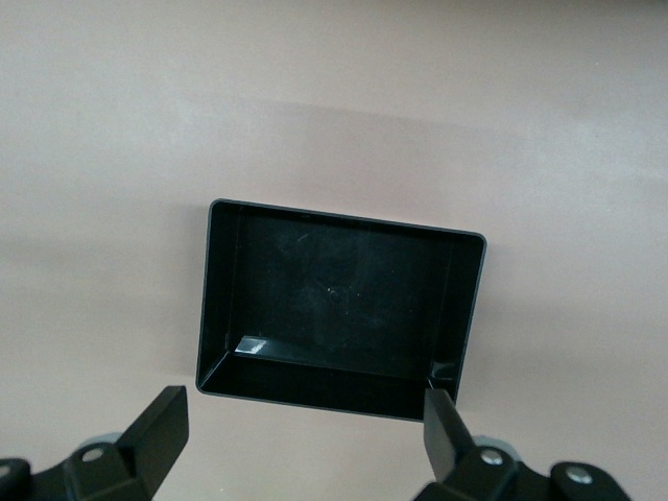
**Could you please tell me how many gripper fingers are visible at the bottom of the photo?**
Two gripper fingers.

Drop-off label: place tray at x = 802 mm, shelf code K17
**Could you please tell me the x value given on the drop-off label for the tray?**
802 mm

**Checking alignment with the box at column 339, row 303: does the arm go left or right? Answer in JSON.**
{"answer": "right"}

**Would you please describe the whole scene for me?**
An empty black rectangular tray sits at a slight angle on a plain, pale surface. Two black gripper fingers reach in from the bottom left and bottom right corners. Nothing else is resting on the surface.

